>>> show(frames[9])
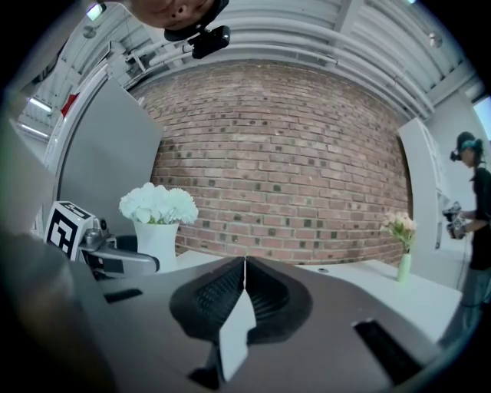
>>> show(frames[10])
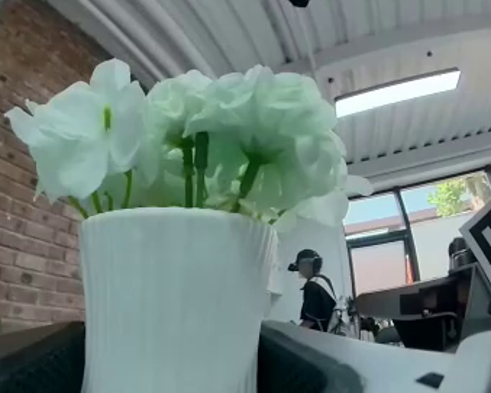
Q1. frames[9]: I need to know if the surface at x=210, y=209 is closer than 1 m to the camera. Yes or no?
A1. Yes.

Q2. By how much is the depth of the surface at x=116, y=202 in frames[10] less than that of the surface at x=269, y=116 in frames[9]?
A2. 0.608 m.

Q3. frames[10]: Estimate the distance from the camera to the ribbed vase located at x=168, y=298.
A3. 0.051 m.

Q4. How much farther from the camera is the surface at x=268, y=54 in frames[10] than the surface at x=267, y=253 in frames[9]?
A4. 1.220 m.

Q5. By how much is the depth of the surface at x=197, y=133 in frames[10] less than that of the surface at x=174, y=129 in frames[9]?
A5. 0.641 m.

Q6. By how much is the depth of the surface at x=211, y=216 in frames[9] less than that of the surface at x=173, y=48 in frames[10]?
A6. 0.667 m.

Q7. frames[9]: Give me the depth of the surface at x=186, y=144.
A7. 0.683 m.

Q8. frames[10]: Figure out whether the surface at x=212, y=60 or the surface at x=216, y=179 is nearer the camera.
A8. The surface at x=216, y=179.

